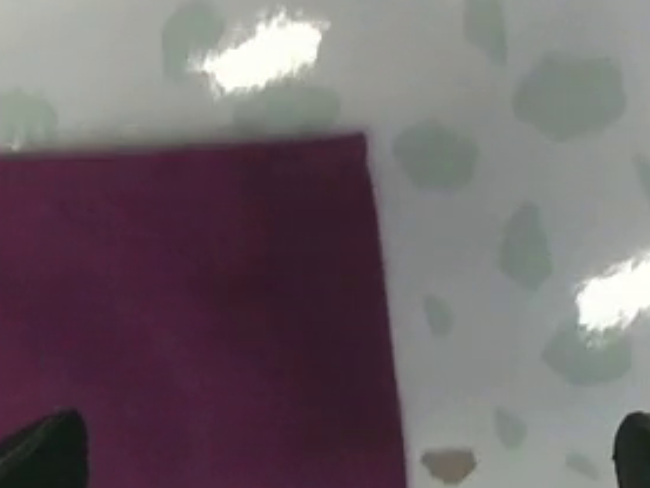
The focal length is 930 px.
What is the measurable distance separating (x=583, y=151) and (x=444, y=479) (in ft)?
0.236

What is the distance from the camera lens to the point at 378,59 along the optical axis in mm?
169

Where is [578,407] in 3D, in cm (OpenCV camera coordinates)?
(5.1, 3.3, 18.3)

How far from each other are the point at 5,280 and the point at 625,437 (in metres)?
0.119

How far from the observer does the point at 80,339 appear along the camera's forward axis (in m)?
0.183

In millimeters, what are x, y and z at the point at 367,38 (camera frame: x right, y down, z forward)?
(8, -36, 168)

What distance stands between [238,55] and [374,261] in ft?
0.149

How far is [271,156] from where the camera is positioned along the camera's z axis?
17.4 cm

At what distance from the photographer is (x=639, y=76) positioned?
0.168 metres

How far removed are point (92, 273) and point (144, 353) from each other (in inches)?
0.73

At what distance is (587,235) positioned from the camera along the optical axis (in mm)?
175

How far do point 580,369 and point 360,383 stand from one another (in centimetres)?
4.4

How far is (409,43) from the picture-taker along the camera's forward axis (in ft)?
0.552

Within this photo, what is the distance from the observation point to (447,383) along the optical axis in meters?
0.183

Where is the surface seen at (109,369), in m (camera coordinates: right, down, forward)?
(-0.043, 0.025, 0.184)

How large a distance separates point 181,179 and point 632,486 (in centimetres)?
9.7

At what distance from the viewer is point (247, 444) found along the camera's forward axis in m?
0.187

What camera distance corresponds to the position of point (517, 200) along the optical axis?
6.85 inches
